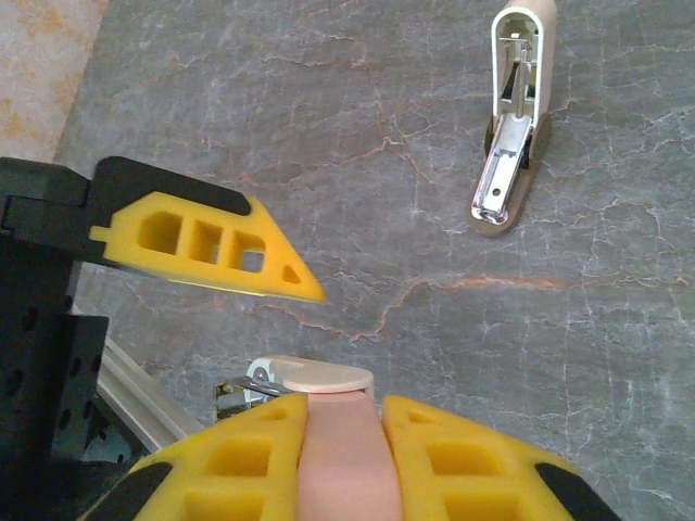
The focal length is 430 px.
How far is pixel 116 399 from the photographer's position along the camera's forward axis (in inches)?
14.75

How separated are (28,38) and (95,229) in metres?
0.600

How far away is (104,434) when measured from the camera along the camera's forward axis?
374mm

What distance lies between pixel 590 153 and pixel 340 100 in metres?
0.166

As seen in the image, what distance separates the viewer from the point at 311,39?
12.70 inches

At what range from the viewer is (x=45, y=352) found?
0.119 m

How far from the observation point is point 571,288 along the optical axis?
207mm

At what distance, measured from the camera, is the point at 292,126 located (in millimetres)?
318

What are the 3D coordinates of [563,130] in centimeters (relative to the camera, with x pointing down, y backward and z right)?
(-6.6, -22.0, 11.0)

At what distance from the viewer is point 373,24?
295mm

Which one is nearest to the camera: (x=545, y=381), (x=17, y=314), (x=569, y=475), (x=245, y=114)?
(x=569, y=475)

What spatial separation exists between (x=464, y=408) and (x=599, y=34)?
0.684ft

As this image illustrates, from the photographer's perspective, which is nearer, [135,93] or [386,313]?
[386,313]

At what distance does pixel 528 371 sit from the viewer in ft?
0.694

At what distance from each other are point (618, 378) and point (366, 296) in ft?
0.451

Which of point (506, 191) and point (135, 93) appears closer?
point (506, 191)

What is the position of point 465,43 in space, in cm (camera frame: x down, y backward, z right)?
(-12.9, -25.6, 6.9)
